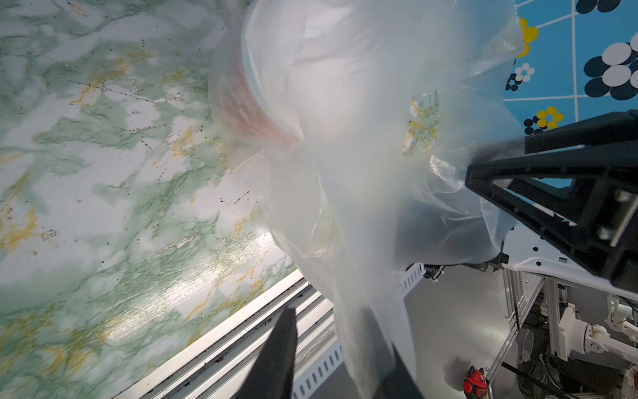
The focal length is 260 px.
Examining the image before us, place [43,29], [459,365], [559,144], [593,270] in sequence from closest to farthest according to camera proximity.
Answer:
[593,270] → [559,144] → [43,29] → [459,365]

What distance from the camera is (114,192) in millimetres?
243

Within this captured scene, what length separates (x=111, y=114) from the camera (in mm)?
234

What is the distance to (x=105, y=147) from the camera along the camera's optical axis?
0.770 ft

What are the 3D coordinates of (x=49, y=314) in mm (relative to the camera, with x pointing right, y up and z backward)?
(-229, -91, -231)

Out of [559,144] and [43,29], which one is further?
[43,29]

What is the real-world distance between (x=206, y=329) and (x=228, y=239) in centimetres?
9.7

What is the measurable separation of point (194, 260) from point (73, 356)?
116 mm

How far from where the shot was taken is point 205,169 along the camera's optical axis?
286 millimetres

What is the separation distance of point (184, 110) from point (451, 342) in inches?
27.75

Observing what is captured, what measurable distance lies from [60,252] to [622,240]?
388mm

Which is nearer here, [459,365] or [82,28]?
[82,28]

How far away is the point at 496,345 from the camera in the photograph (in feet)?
2.571

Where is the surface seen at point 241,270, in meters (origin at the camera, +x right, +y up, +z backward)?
(-0.094, -0.079, -0.323)

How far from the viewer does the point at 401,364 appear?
72 millimetres

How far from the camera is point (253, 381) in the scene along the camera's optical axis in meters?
0.067

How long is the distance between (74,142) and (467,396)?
2.828 feet

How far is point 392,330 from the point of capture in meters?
0.078

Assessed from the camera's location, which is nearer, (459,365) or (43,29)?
(43,29)

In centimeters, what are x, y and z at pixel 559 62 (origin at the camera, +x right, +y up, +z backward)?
(49.6, 26.5, -50.2)

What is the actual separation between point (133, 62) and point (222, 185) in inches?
5.46

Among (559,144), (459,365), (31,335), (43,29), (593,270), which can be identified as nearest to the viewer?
(593,270)

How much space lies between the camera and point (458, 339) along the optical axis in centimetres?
65.0
